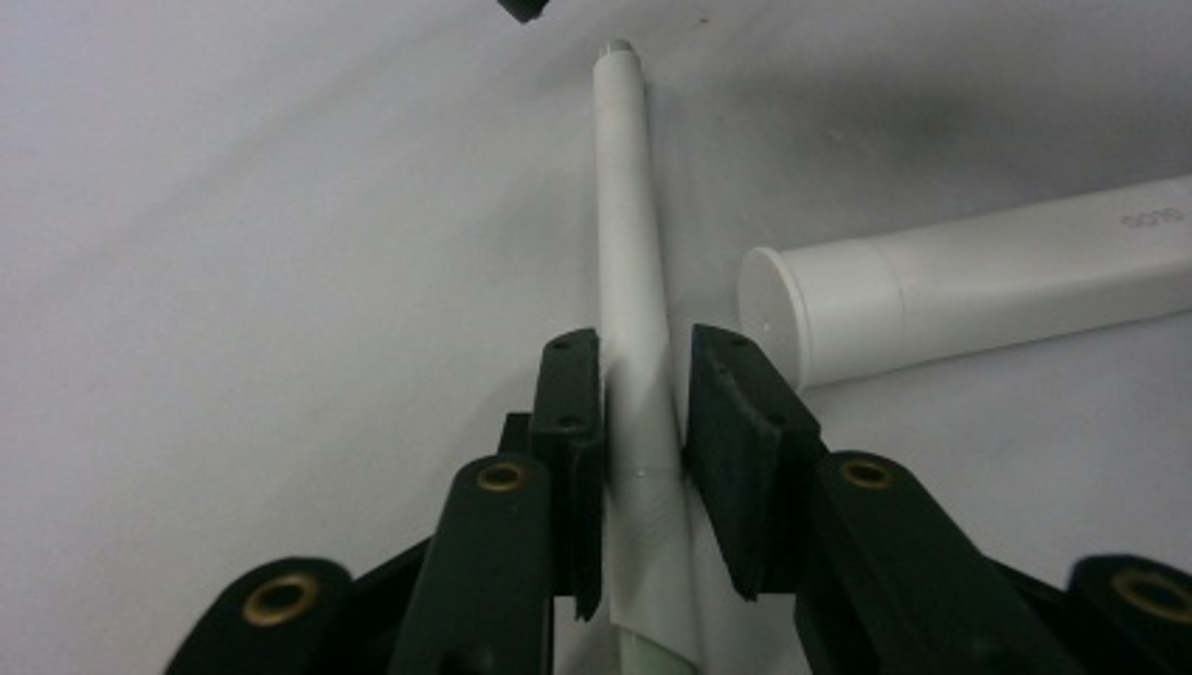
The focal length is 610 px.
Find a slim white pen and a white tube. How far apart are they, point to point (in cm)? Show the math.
Slim white pen: pixel (628, 282), depth ≈ 10.4 cm
White tube: pixel (968, 291), depth ≈ 9.8 cm
Offset in the image plane ≈ 5.5 cm
Depth offset = 10.4 - 9.8 = 0.6 cm
Straight-line distance = sqrt(offset in the image plane^2 + depth offset^2) = sqrt(5.5^2 + 0.6^2) = 5.5 cm
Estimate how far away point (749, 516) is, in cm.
7.4
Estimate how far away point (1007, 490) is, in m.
0.10
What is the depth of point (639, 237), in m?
0.12
